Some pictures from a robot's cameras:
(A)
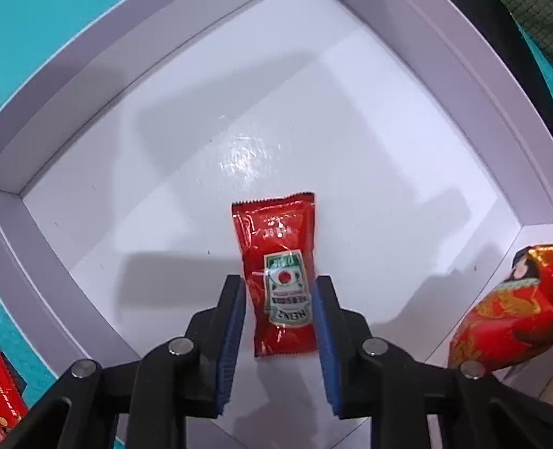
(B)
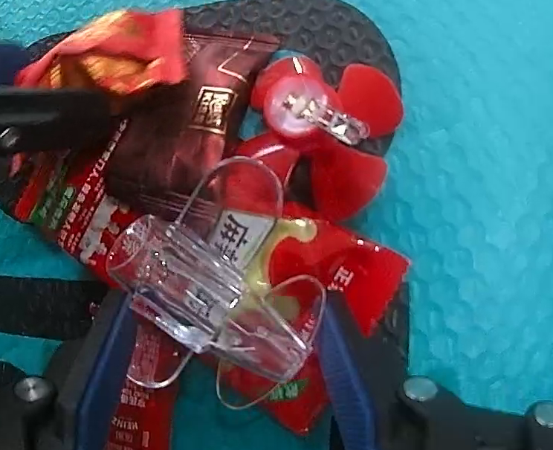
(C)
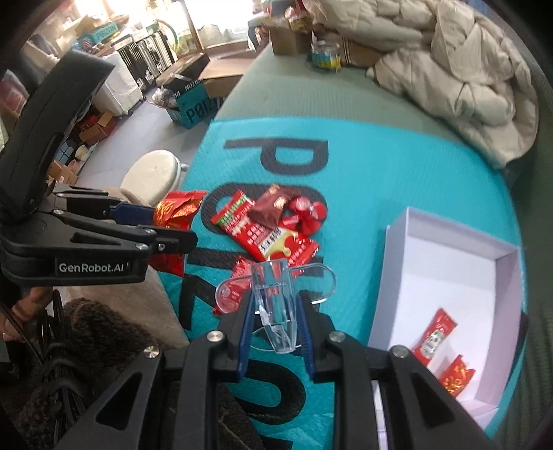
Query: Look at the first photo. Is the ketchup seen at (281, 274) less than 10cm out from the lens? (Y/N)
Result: N
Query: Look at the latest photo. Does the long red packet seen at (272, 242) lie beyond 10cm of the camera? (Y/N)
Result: Y
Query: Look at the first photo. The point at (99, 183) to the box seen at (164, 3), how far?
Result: 8.8cm
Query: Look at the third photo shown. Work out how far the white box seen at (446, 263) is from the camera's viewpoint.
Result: 20.0cm
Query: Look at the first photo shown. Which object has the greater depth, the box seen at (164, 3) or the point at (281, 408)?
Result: The point at (281, 408)
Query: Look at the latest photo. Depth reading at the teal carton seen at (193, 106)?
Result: 91.7cm
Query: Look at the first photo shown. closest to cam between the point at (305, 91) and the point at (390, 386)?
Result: The point at (390, 386)
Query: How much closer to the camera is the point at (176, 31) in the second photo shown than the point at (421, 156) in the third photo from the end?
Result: 4.3cm
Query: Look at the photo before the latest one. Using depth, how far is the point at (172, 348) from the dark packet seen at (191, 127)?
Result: 6.1cm
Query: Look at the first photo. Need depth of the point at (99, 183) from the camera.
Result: 14.1cm
